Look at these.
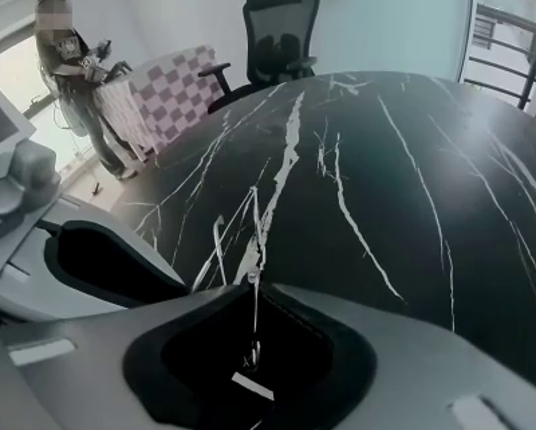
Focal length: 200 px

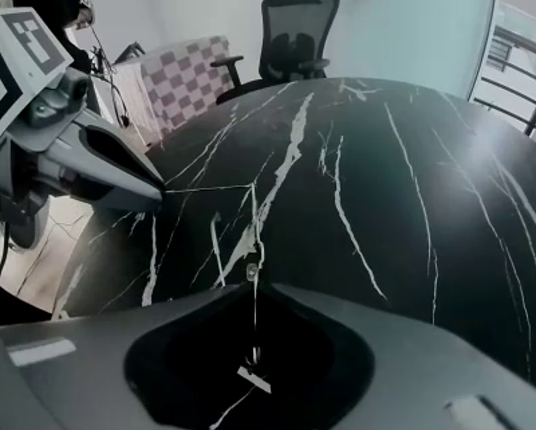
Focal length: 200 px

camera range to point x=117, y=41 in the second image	1418 mm
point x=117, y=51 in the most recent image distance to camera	1493 mm
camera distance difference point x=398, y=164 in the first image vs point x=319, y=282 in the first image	51 mm
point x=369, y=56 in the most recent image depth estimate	1054 mm
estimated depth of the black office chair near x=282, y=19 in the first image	869 mm
